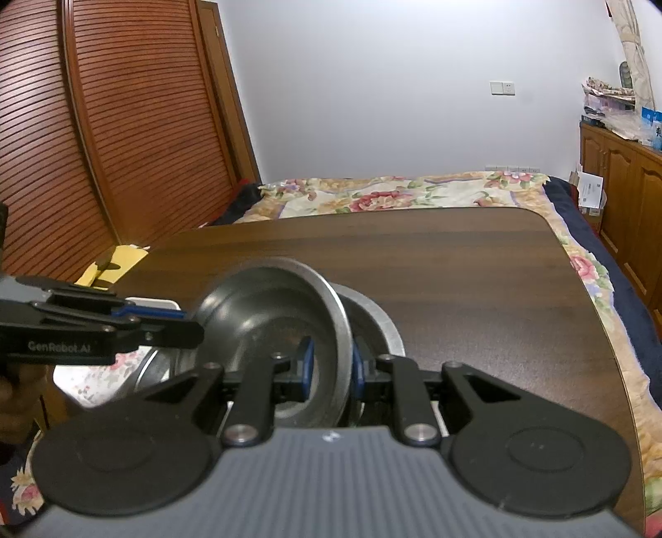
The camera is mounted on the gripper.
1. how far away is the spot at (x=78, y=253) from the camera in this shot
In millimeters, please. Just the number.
720
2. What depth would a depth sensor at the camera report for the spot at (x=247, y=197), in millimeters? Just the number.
1383
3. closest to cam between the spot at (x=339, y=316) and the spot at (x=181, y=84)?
spot at (x=339, y=316)
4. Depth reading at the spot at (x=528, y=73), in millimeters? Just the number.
1349
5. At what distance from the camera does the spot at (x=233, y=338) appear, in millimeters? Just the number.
188
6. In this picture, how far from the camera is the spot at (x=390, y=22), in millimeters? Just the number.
1461
